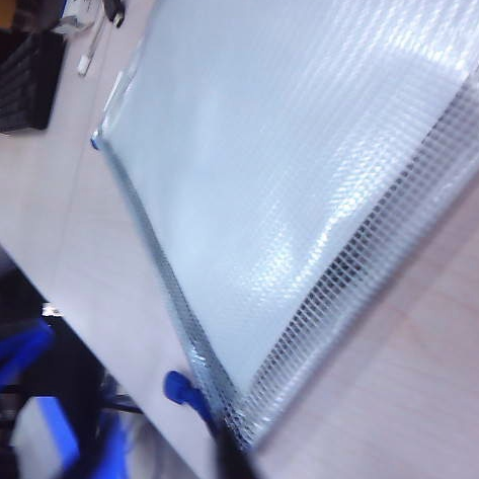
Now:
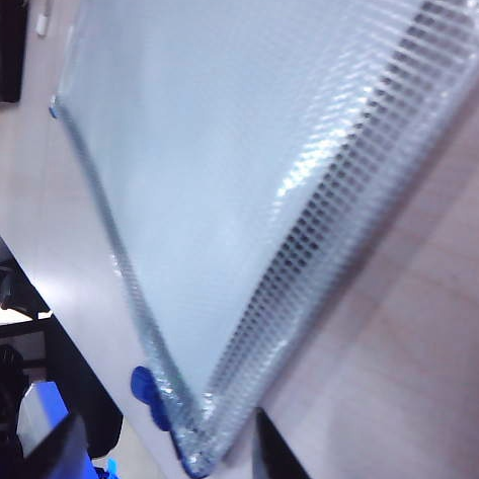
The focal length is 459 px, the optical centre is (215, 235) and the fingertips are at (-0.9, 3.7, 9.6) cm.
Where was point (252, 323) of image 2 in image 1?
[300, 326]
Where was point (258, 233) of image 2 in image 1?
[309, 255]
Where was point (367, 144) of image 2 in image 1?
[405, 194]
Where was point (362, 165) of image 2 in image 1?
[401, 209]
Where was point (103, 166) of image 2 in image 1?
[147, 194]
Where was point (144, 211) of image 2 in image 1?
[192, 234]
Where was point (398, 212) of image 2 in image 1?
[424, 246]
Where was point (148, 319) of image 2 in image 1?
[193, 326]
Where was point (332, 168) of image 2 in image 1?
[376, 209]
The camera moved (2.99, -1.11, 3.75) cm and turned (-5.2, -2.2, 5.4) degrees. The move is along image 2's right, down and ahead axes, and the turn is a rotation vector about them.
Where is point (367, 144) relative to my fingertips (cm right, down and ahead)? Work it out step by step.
In image 1: (405, 194)
Lens distortion: small
Corrected for the turn = (405, 194) rotated by (5.2, 2.2, -5.4) degrees = (422, 131)
Parallax in x = 422 - 367 = 55 px
Pixels from centre = 422 - 215 = 207 px
Depth = (focal length * move right - pixels from centre * move ahead) / parallax = (459 * 2.99 - 207 * 3.75) / 55 = (1372.41 - 776.25) / 55 = 596.16 / 55 = 10.8 cm
Right of the camera = (x - centre x) * depth / focal length = (367 - 215) * 10.8 / 459 = 3.6 cm
Down from the camera = (y - centre y) * depth / focal length = (144 - 235) * 10.8 / 459 = -2.1 cm
From the fingertips = (right, down, depth) - fingertips = (3.6, -2.1, 10.8) - (-0.9, 3.7, 9.6) = (4.5, -5.8, 1.2) cm
Between the fingers? no
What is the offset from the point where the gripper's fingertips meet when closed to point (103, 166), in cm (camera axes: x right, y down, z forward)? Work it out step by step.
In image 1: (147, 194)
Lens distortion: small
Corrected for the turn = (147, 194) rotated by (5.2, 2.2, -5.4) degrees = (159, 158)
Parallax in x = 159 - 103 = 56 px
Pixels from centre = 159 - 215 = -56 px
Depth = (focal length * move right - pixels from centre * move ahead) / parallax = (459 * 2.99 - (-56) * 3.75) / 56 = (1372.41 - (-210)) / 56 = 1582.41 / 56 = 28.3 cm
Right of the camera = (x - centre x) * depth / focal length = (103 - 215) * 28.3 / 459 = -6.9 cm
Down from the camera = (y - centre y) * depth / focal length = (166 - 235) * 28.3 / 459 = -4.3 cm
From the fingertips = (right, down, depth) - fingertips = (-6.9, -4.3, 28.3) - (-0.9, 3.7, 9.6) = (-6.0, -8.0, 18.7) cm
Between the fingers? no
